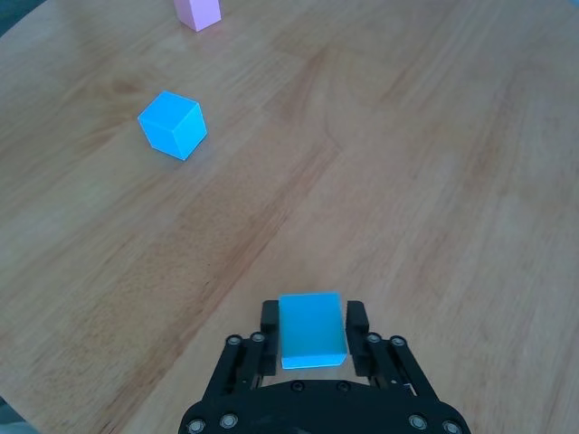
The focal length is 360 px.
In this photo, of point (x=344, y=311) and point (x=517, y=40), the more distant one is point (x=517, y=40).
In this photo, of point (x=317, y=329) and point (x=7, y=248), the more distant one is point (x=7, y=248).
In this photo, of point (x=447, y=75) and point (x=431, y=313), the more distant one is point (x=447, y=75).
